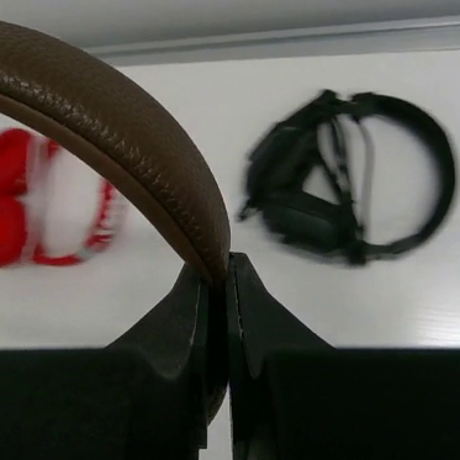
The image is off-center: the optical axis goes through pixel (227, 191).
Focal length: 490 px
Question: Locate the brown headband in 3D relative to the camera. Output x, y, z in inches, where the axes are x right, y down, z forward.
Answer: [-1.6, -0.9, 3.7]

